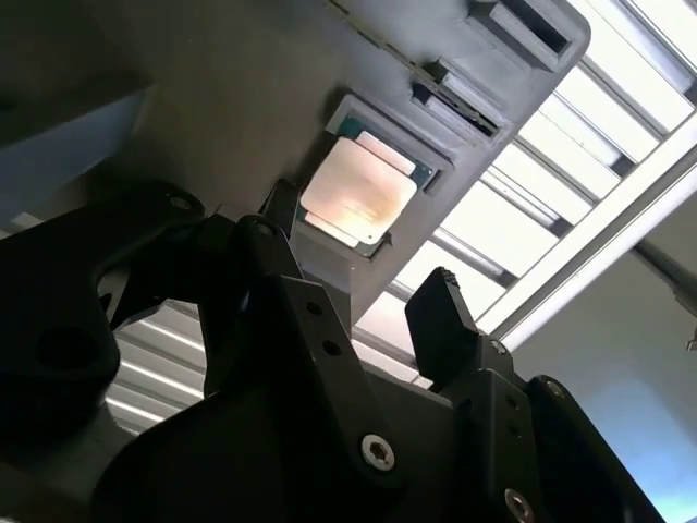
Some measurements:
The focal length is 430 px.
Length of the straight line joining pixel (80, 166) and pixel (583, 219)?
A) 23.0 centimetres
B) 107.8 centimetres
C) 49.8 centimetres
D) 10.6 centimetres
A
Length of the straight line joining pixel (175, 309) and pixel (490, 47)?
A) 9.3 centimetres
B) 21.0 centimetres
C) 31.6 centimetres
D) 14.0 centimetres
B
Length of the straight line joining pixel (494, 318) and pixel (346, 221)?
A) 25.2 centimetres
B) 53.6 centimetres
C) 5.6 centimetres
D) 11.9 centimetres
D
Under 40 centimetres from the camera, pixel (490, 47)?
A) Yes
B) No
A
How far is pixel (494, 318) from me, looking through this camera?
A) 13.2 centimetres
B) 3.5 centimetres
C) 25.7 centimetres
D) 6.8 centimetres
C
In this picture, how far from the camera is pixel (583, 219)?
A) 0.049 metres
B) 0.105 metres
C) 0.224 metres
C
